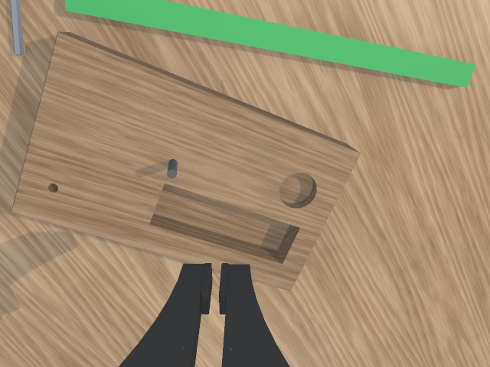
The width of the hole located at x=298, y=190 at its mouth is 0.019 metres.
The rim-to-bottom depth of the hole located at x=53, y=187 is 0.008 metres.
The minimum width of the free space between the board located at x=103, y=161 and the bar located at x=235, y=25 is 0.008 metres.
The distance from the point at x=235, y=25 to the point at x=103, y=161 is 0.083 metres.
